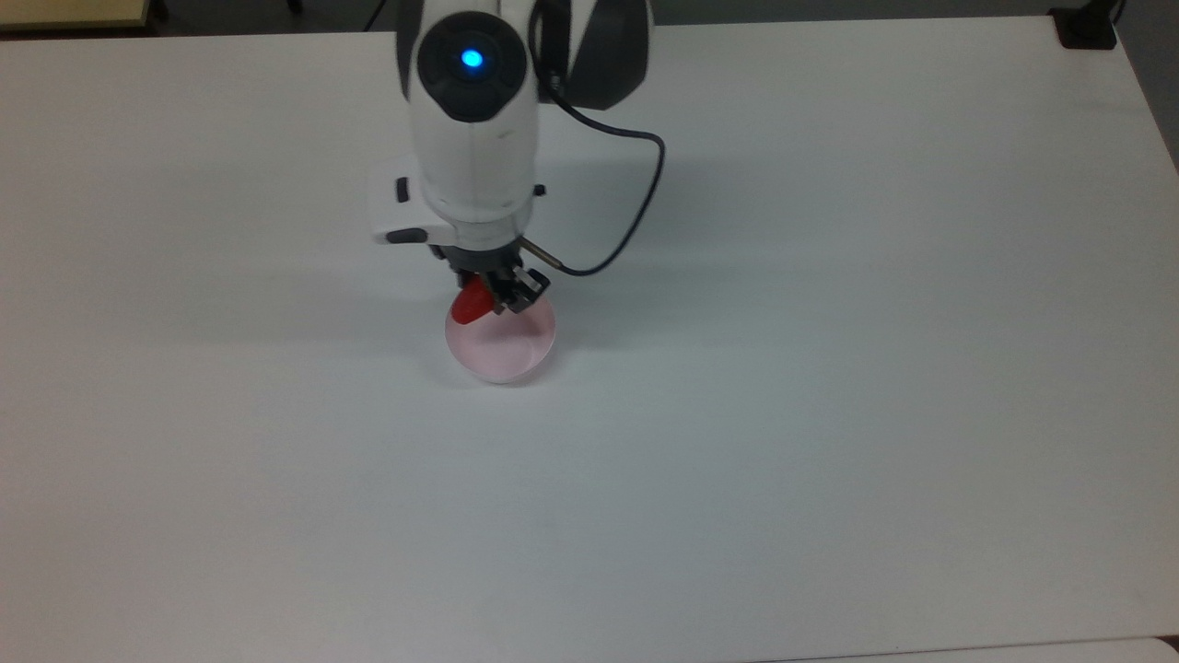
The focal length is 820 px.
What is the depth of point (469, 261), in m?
0.682
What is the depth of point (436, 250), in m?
0.783
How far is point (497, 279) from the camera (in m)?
0.745
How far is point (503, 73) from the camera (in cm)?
50.0
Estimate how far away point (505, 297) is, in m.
0.782
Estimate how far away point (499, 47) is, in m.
0.503
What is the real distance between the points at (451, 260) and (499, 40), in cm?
23.4
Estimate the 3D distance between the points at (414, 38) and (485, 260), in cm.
18.9
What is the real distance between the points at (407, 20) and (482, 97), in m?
0.112
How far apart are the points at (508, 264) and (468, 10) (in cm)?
23.9
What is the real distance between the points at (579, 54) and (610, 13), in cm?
3.4
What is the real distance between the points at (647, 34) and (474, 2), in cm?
12.6
